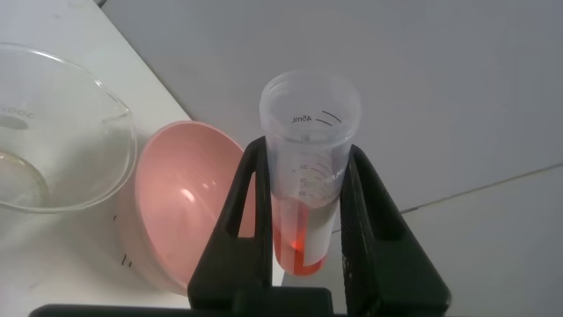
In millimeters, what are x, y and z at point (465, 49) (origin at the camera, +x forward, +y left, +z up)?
(258, -170, 102)

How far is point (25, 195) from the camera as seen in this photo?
191 mm

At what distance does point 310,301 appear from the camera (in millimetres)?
62

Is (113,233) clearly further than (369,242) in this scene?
Yes

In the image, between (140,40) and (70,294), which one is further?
(140,40)

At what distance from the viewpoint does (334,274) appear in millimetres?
458

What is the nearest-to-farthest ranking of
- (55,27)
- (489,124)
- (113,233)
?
(113,233) → (55,27) → (489,124)

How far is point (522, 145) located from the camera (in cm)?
29.3

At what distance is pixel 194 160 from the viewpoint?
280mm

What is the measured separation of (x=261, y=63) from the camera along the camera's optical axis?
0.304 metres

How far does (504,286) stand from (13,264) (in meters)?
0.545

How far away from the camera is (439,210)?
35.7cm

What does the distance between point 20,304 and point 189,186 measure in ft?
0.474

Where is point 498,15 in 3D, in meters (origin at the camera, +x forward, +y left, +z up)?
(0.240, -0.186, 0.124)

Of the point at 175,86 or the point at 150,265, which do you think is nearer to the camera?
the point at 150,265

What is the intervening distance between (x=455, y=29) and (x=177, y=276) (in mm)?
301

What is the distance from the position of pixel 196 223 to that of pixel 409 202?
0.849ft

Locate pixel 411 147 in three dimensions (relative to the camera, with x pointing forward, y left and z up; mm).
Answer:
(320, -148, 16)

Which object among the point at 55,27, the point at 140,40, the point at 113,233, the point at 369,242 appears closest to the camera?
the point at 369,242

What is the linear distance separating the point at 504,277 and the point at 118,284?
47.3 cm

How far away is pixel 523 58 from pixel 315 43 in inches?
7.36

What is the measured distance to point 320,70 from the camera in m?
0.294

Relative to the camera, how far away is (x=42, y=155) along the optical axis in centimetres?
21.0
